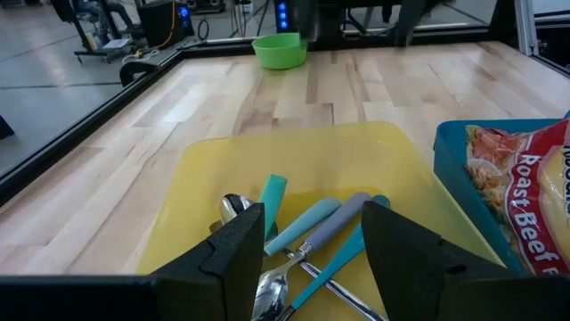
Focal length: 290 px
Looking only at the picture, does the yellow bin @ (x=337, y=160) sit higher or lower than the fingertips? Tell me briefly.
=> In the picture, the yellow bin @ (x=337, y=160) appears higher than the fingertips.
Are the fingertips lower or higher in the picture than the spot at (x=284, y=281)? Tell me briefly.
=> In the picture, the fingertips appear higher than the spot at (x=284, y=281).
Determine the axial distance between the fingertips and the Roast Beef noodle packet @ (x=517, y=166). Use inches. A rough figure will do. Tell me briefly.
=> 3 in ahead.
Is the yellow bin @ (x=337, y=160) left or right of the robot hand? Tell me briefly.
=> Right for the yellow bin @ (x=337, y=160).
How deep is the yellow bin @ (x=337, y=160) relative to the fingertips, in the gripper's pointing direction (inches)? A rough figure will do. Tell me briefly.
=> Approx. 6 in.
